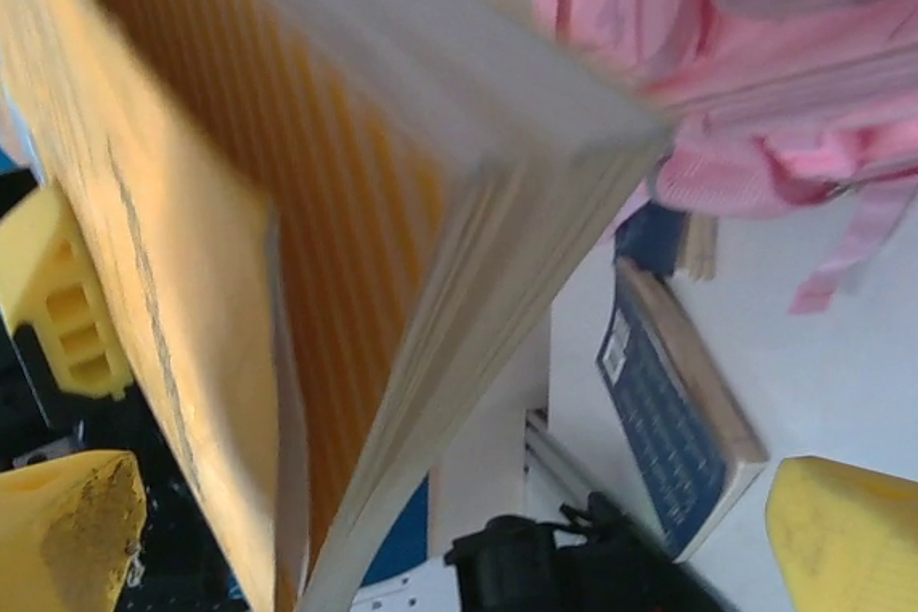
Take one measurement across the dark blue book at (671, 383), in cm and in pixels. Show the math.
True span: about 18.9 cm
Endpoints: (625, 261), (721, 515)
Span in pixels = sqrt((721 - 625)^2 + (515 - 261)^2) = 272 px
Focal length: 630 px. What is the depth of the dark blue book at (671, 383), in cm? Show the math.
Depth = focal length * true span / span in pixels = 630 * 18.9 / 272 = 43.8 cm
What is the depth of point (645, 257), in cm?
47.1
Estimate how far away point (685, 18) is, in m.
0.270
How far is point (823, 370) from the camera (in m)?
0.317
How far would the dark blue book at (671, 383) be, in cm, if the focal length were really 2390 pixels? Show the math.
Depth = focal length * true span / span in pixels = 2390 * 18.9 / 272 = 166.1 cm
